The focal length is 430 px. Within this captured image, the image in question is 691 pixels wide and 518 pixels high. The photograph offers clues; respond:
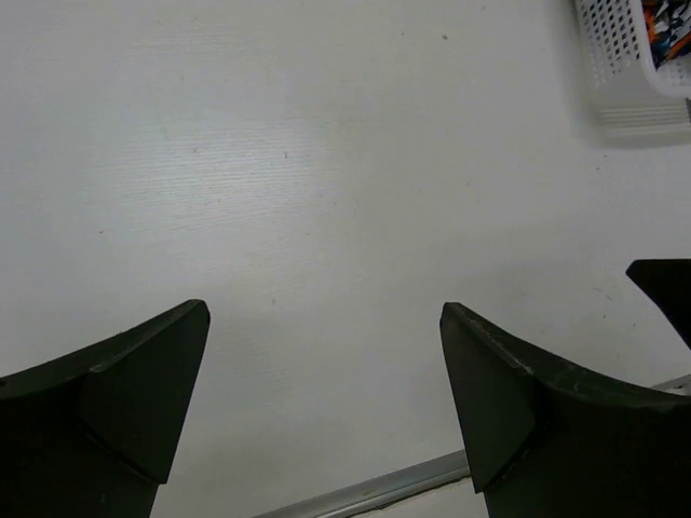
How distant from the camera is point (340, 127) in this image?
460mm

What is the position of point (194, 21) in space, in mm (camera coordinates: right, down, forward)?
(-147, -249, 425)

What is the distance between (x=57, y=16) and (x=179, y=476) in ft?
1.461

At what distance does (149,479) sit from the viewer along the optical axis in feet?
0.350

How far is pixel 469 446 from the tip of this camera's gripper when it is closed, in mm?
63

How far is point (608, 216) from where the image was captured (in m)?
0.560

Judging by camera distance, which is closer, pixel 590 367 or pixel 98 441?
pixel 98 441

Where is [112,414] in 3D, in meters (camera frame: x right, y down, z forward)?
(-0.049, 0.032, 0.090)

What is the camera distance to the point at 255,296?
16.56 inches

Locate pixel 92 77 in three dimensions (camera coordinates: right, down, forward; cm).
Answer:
(-23.3, -17.8, 39.3)

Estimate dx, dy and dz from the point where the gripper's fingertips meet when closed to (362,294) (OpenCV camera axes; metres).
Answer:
(0.031, 0.015, 0.303)

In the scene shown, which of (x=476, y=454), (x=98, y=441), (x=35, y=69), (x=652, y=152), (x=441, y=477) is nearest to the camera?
(x=98, y=441)

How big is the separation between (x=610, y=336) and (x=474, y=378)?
544 millimetres

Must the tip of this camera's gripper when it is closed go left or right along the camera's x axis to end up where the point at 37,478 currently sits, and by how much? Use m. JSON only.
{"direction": "left", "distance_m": 0.044}

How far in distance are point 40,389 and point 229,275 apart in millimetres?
348

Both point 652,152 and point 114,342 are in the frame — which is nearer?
point 114,342

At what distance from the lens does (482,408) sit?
107 millimetres

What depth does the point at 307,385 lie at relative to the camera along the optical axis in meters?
0.429

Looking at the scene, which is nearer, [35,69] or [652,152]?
[35,69]

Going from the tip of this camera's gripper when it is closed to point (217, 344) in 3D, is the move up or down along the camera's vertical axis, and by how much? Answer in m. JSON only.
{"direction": "down", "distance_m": 0.061}

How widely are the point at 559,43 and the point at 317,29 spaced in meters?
0.335

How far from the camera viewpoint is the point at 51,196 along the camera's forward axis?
376 millimetres

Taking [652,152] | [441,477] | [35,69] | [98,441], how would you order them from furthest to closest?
1. [652,152]
2. [441,477]
3. [35,69]
4. [98,441]

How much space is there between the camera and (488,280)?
1.641ft

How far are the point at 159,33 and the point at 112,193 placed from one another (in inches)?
6.62

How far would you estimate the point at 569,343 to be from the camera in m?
0.529
